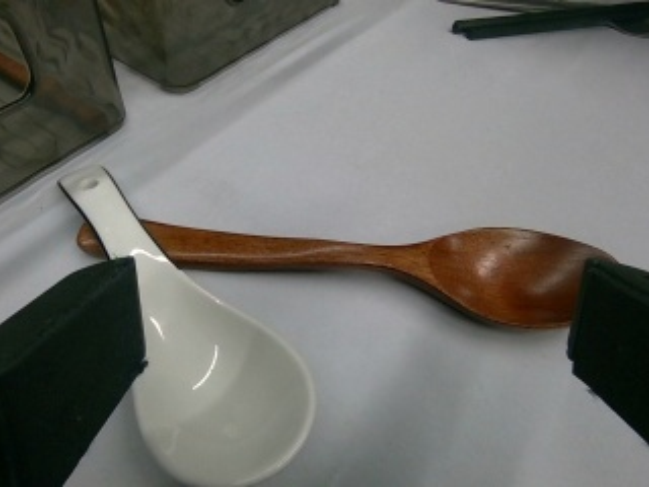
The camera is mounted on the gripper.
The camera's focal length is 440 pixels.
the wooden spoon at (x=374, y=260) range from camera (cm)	15.1
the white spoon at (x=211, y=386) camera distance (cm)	11.9
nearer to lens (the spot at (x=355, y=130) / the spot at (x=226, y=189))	spot at (x=226, y=189)
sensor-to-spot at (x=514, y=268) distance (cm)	15.9
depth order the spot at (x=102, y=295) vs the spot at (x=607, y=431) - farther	spot at (x=607, y=431)
